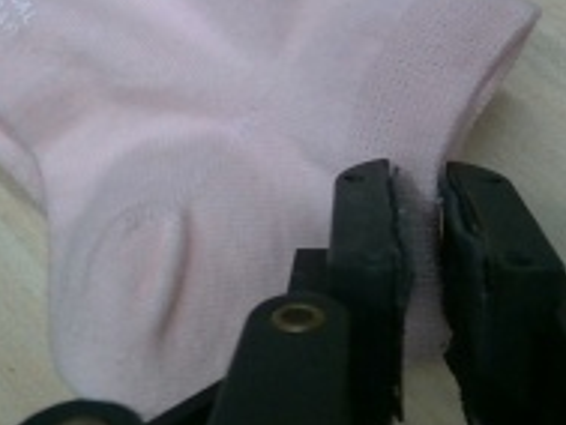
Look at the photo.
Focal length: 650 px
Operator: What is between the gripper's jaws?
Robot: the cuff end of the pink sock
Operator: Which is nearer in depth, the pink sock at (181, 88) or the surface at (528, 363)?
Robot: surface at (528, 363)
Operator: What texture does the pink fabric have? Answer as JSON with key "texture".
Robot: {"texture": "knitted"}
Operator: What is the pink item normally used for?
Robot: It is a sock, worn on the foot to keep it warm and comfortable.
